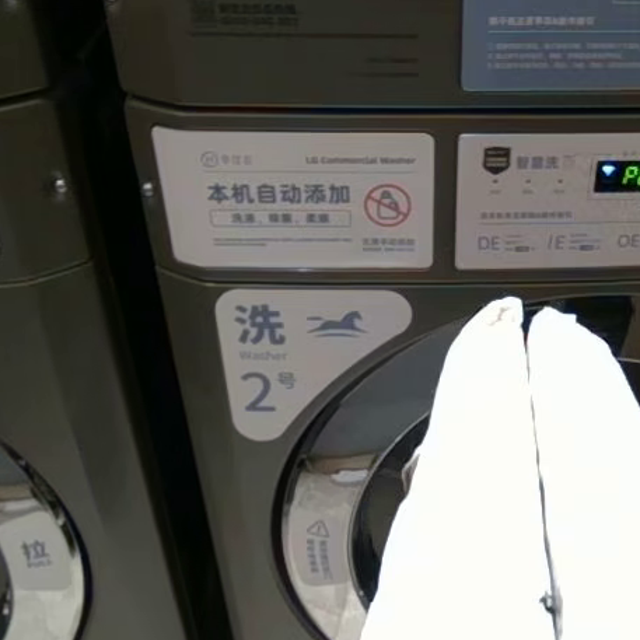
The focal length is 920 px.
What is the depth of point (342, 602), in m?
0.910
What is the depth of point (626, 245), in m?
0.676
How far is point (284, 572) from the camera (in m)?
0.887
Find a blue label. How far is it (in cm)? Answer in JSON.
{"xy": [616, 2], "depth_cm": 56.5}
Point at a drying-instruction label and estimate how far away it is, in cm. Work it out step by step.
Pixel: (287, 202)
Edges: (163, 196), (433, 202)
Apparent size = √((433 - 163)² + (202 - 196)²) = 270 px
Real size ≈ 18.9 cm
Depth = focal length × real size / apparent size = 920 × 18.9 / 270 = 64.4 cm
